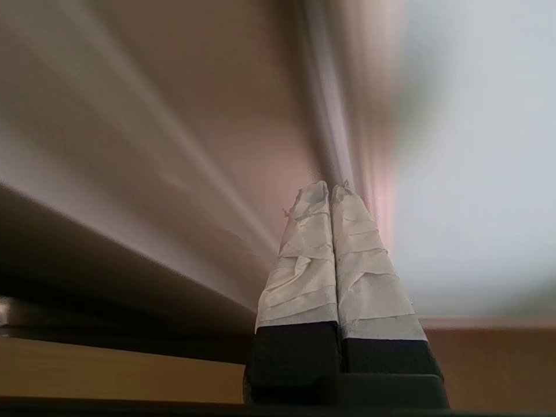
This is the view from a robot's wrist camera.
the spot at [547, 386] depth value = 62.0 cm
the spot at [526, 368] observed depth = 63.9 cm
Euclidean the spot at [526, 368]–the spot at [469, 366] = 9.1 cm
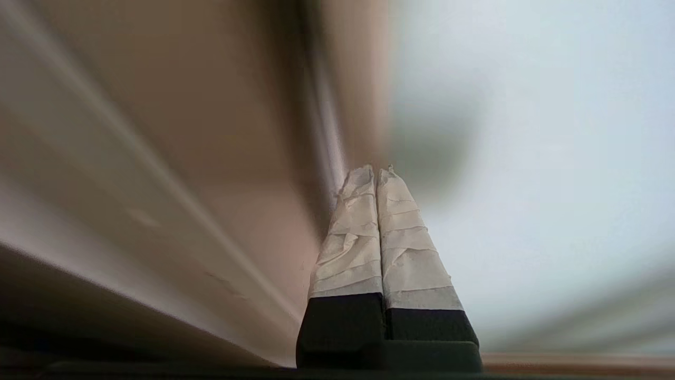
the spot at [589, 224] depth value = 21.6 cm
the spot at [567, 283] observed depth = 29.8 cm
Euclidean the spot at [567, 283]–the spot at [470, 113] = 23.8 cm
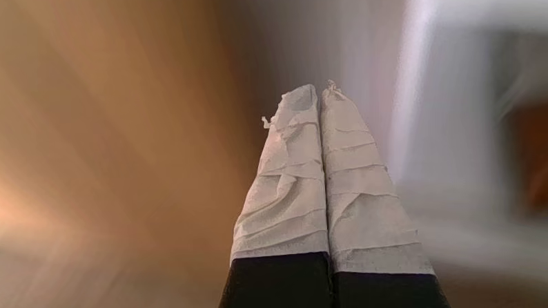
the spot at [445, 193] depth value = 82.0 cm
the spot at [482, 233] observed depth = 77.7 cm
Euclidean the spot at [458, 304]–the spot at [445, 193] = 18.8 cm
